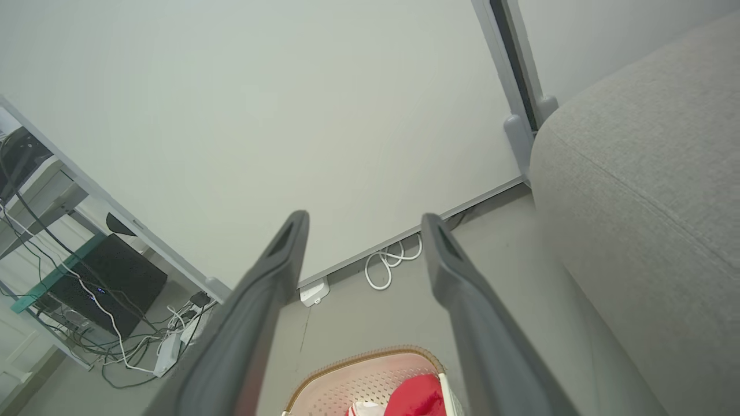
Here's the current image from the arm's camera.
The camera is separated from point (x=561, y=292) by 0.53m.
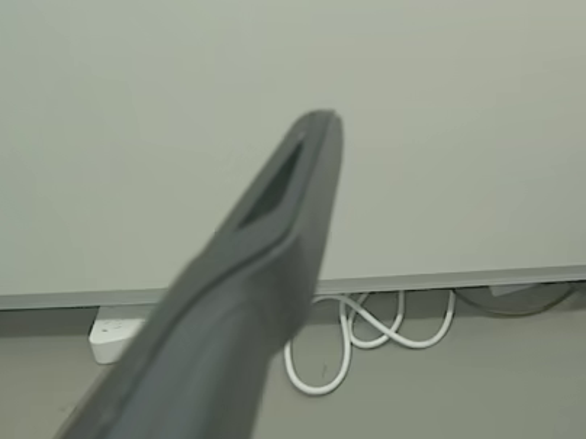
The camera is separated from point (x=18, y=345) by 1.01m.
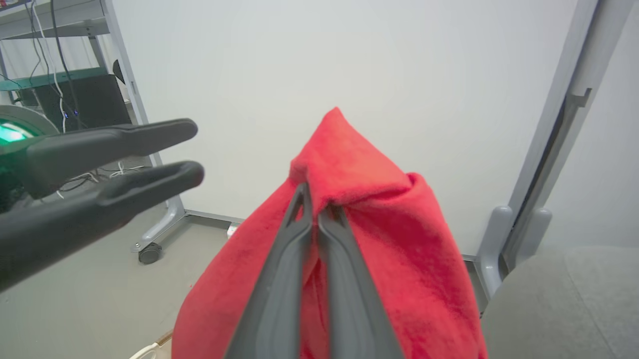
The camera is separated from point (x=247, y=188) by 0.72m.
